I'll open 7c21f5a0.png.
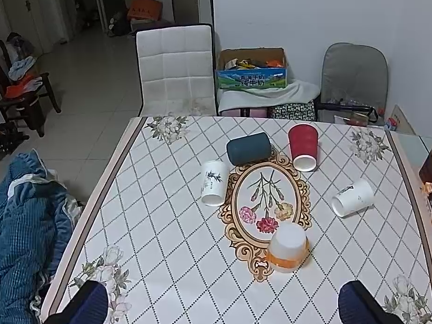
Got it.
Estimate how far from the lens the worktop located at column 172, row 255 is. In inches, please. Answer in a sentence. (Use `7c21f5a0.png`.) It's about 23.2 inches away.
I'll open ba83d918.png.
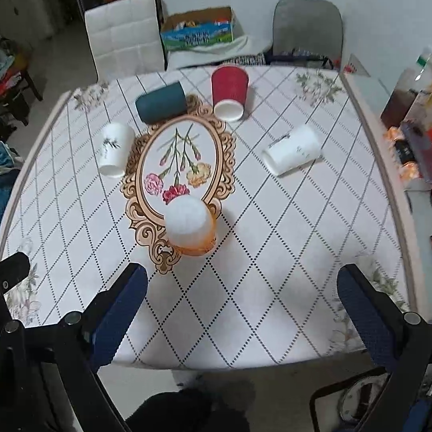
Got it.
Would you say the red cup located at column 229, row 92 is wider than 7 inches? No.
